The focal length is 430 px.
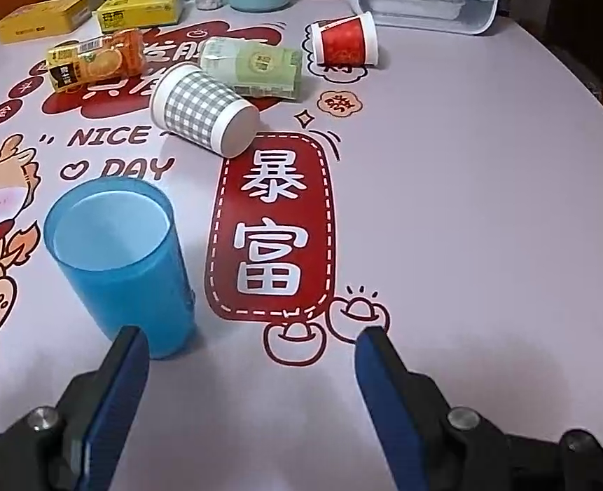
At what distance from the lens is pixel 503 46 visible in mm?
617

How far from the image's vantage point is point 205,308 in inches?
11.17

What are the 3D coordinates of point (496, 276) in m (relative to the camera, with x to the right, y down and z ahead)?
(0.152, 0.025, 0.310)

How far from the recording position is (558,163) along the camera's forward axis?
1.347 feet

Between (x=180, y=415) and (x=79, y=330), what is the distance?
0.096m

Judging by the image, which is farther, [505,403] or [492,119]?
[492,119]

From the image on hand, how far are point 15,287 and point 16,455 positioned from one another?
278mm

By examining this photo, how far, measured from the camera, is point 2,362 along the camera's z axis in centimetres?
23.9

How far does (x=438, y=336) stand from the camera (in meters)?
0.276

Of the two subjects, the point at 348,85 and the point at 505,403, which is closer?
the point at 505,403

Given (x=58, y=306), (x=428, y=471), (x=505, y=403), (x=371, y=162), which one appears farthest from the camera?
(x=371, y=162)

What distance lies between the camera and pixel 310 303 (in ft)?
0.951

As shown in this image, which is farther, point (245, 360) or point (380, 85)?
point (380, 85)

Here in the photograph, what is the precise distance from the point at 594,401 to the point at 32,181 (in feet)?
1.721

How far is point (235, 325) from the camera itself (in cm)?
27.6

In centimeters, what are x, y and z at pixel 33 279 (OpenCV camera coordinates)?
(-20.8, 2.9, 28.8)

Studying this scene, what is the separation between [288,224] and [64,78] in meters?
0.363

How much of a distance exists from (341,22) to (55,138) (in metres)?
0.369

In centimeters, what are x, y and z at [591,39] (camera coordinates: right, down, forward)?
(208.7, -137.0, 223.7)

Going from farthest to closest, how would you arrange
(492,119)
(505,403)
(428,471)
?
(492,119) → (505,403) → (428,471)

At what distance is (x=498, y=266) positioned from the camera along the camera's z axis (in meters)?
0.316

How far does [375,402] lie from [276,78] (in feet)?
1.261

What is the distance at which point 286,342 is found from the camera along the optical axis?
0.270 metres
